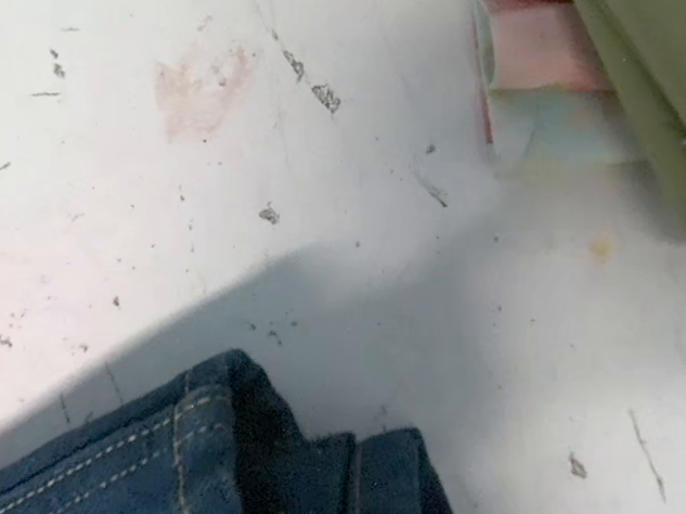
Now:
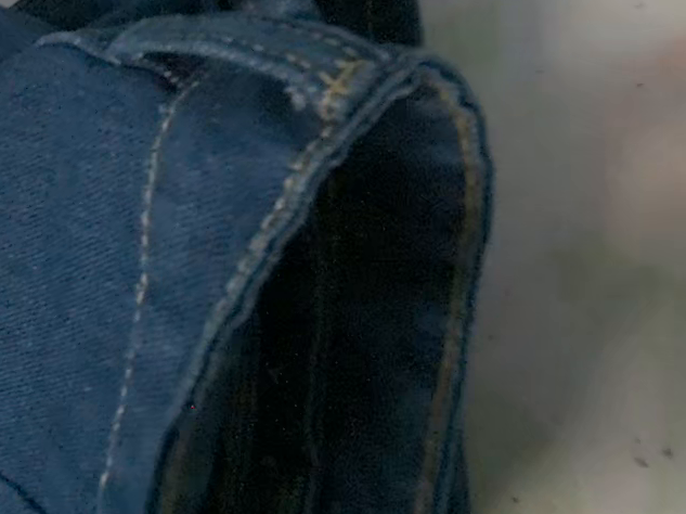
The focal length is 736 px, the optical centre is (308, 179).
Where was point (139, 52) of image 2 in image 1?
out of view
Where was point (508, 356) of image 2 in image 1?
out of view
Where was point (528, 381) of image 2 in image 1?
out of view
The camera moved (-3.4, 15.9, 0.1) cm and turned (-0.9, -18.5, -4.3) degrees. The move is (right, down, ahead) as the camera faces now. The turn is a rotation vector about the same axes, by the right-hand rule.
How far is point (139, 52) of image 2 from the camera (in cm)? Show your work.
Same point in image 1: out of view, so can't triangulate
Depth ≈ 13.9 cm
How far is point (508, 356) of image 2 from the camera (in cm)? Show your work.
Same point in image 1: out of view, so can't triangulate
Depth ≈ 16.4 cm
